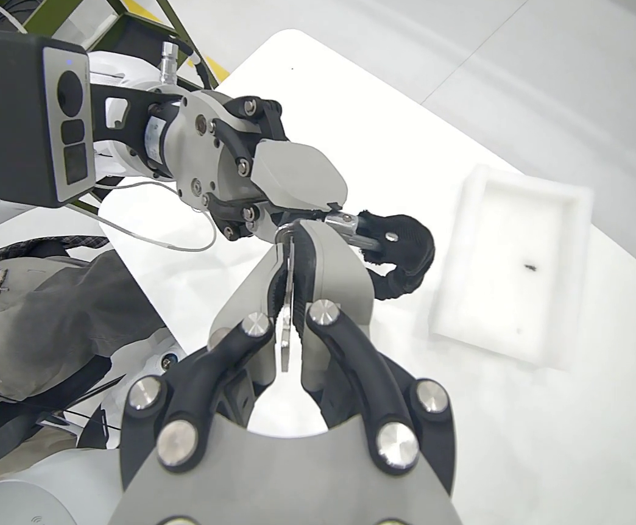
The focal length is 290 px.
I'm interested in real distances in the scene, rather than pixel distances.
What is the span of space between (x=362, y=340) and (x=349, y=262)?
0.028 m

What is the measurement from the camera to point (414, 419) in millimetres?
71

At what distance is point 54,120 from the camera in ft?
0.351

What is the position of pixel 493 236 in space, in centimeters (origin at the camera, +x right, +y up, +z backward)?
(25.9, 3.9, -44.8)

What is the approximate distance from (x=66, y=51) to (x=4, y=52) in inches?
0.90

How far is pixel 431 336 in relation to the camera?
44.7 centimetres

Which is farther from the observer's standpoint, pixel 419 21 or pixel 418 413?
pixel 419 21

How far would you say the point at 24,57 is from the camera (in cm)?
9.0

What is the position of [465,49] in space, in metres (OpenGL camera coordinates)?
(0.624, 0.896, -1.181)

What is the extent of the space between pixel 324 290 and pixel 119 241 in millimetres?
607

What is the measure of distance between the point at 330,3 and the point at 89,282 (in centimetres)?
159.7

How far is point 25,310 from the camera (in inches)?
20.50

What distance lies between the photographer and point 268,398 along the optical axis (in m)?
0.462

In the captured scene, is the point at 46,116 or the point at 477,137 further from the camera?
the point at 477,137

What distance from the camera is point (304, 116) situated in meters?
0.536

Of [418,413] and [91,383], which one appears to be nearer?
[418,413]

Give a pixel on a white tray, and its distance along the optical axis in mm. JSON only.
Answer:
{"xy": [512, 275], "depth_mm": 435}

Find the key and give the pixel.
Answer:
(287, 310)

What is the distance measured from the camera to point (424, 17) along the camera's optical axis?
123.4 cm
